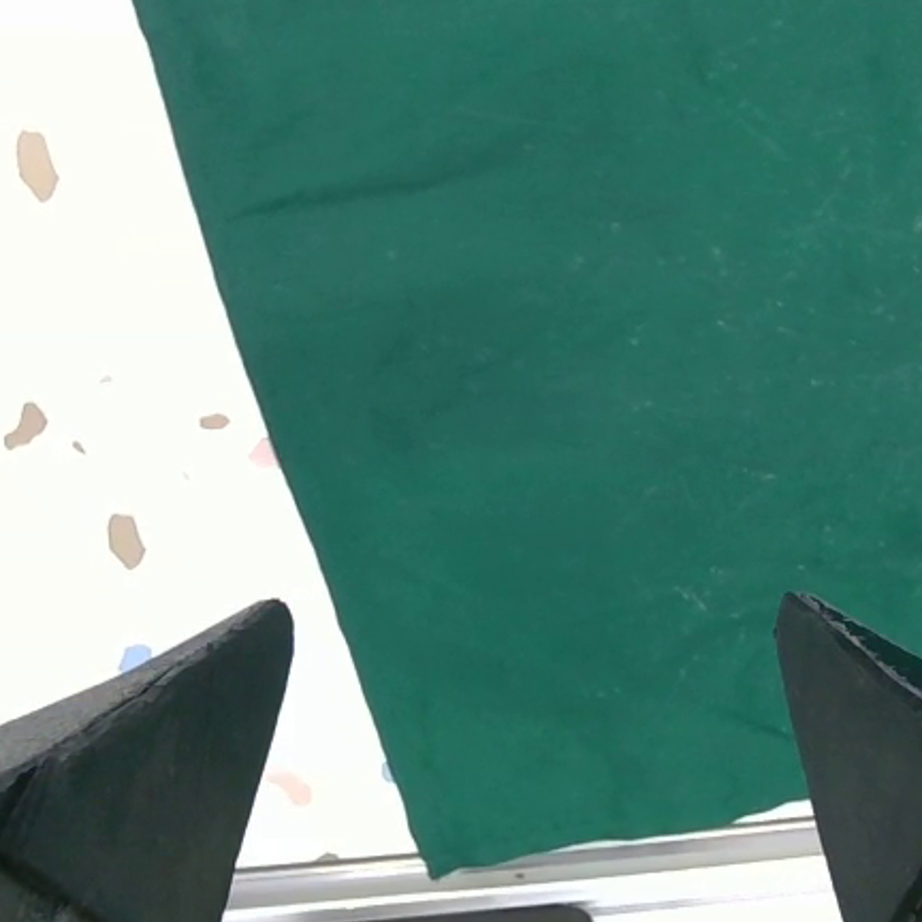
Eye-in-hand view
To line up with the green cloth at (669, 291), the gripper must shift right.
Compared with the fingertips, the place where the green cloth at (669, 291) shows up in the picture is higher.
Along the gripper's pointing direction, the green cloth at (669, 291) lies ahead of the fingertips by 13 cm.
